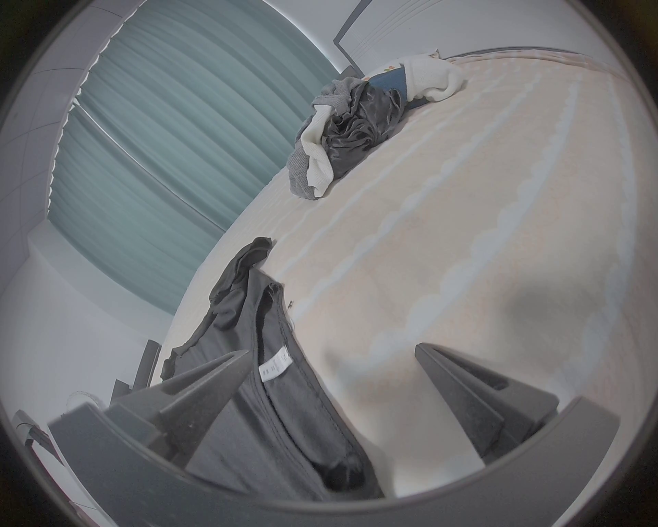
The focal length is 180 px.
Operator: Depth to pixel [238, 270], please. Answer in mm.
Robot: 269 millimeters or so.
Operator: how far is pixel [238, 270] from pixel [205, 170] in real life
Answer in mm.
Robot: Around 1531 millimeters, point to point.
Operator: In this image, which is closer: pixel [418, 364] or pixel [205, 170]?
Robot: The closer one is pixel [418, 364].
